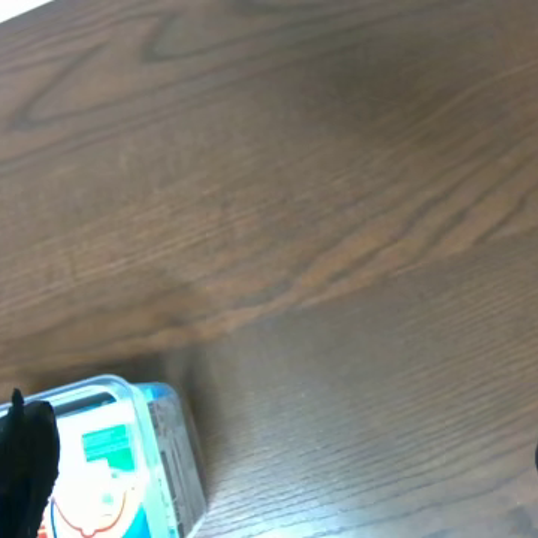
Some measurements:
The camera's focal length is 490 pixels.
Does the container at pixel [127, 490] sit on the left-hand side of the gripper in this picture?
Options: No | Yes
Yes
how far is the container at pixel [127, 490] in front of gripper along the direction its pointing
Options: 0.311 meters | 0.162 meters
0.162 meters
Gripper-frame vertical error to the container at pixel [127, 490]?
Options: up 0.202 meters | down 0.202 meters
down 0.202 meters
